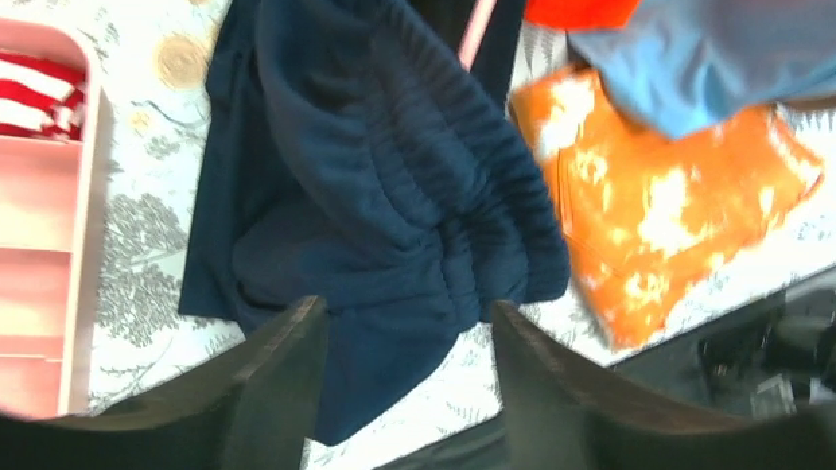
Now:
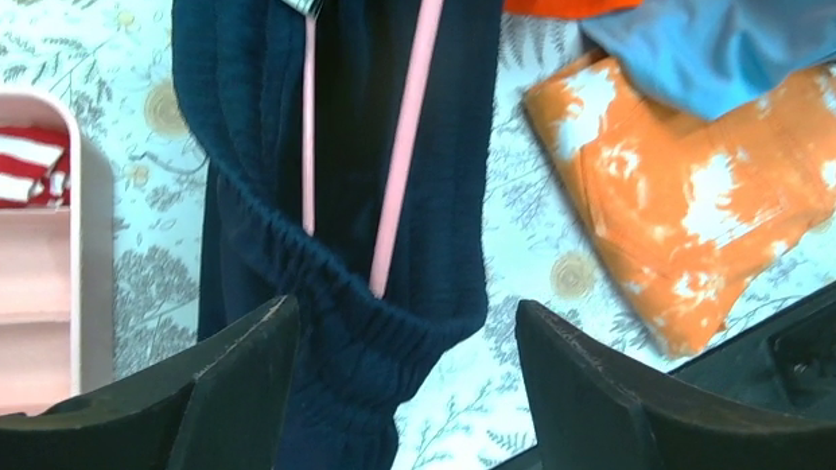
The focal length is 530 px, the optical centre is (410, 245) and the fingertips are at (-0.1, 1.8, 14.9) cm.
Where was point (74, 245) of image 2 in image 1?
[83, 183]
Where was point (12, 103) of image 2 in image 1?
[28, 32]
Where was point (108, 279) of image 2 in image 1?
[99, 219]
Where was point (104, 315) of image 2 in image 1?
[93, 255]
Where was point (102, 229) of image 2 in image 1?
[99, 170]
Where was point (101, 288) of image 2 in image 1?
[94, 228]
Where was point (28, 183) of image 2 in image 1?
[39, 113]
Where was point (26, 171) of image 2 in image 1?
[36, 102]
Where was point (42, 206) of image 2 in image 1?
[49, 138]
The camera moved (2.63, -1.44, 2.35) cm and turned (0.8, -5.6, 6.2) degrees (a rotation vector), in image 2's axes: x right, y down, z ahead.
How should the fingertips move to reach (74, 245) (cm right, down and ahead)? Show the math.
Same point in image 1: (83, 183)
Lens distortion: small
Corrected for the turn = (83, 183) rotated by (-0.8, 5.6, -6.2) degrees = (147, 225)
Parallax in x = 147 - 74 = 73 px
Pixels from centre = 147 - 410 = -263 px
Depth = (focal length · move right - pixels from centre · move ahead) / parallax = (530 · 2.63 - (-263) · 2.35) / 73 = (1393.9 - (-618.05)) / 73 = 2011.95 / 73 = 27.6 cm
Right of the camera ≈ -17.8 cm
Down from the camera ≈ 0.0 cm
Offset = (right, down, depth) - fingertips = (-17.8, 0.0, 27.6) - (-0.1, 1.8, 14.9) = (-17.7, -1.8, 12.7) cm
Would closing now pinch that exact spot? no
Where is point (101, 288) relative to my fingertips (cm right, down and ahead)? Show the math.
Same point in image 1: (94, 228)
Lens distortion: small
Corrected for the turn = (94, 228) rotated by (-0.8, 5.6, -6.2) degrees = (161, 266)
Parallax in x = 161 - 101 = 60 px
Pixels from centre = 161 - 410 = -249 px
Depth = (focal length · move right - pixels from centre · move ahead) / parallax = (530 · 2.63 - (-249) · 2.35) / 60 = (1393.9 - (-585.15)) / 60 = 1979.05 / 60 = 33.0 cm
Right of the camera ≈ -19.5 cm
Down from the camera ≈ 2.7 cm
Offset = (right, down, depth) - fingertips = (-19.5, 2.7, 33.0) - (-0.1, 1.8, 14.9) = (-19.4, 0.9, 18.1) cm
Would closing now pinch that exact spot? no
